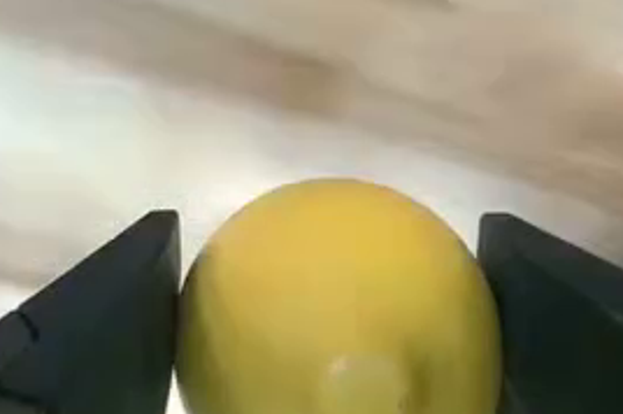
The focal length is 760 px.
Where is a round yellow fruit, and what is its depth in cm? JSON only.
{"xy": [335, 308], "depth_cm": 8.6}
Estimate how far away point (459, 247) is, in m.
0.097
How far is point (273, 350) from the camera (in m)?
0.086
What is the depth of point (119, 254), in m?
0.088
